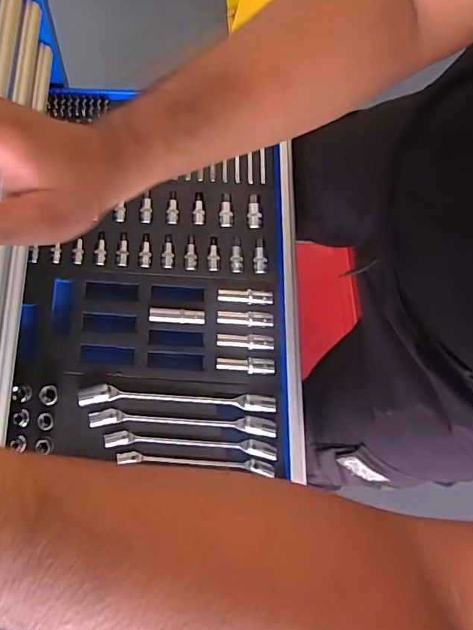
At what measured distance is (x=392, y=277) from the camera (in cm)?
53.7

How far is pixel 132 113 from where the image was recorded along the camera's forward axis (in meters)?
0.260

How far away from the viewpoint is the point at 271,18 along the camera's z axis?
28.7 centimetres

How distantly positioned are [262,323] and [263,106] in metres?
0.422

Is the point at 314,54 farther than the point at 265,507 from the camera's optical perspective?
Yes

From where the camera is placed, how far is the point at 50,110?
0.654 metres

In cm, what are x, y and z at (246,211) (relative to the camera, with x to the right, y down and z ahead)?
(0.6, -16.0, 70.3)

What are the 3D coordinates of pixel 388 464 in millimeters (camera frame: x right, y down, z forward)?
(158, 161, 625)

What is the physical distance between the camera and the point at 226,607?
186 mm

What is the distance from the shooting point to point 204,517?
19.8 cm

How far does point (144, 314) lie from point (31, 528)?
505mm

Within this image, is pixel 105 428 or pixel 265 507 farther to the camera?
pixel 105 428

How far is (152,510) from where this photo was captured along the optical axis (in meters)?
0.189

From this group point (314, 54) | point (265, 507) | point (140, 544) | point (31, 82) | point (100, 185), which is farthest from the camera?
point (31, 82)

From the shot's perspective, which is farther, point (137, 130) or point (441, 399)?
point (441, 399)

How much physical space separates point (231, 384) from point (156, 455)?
13.5 centimetres

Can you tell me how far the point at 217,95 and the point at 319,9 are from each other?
0.083 m

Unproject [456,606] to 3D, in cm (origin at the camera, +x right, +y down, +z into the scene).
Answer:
(7.7, 10.6, 22.1)

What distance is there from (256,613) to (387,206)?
434mm

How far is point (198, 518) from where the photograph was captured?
196mm

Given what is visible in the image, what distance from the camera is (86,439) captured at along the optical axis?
0.615 meters

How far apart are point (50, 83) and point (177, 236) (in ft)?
1.025

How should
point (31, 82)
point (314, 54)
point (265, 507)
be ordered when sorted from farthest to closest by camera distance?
point (31, 82) → point (314, 54) → point (265, 507)
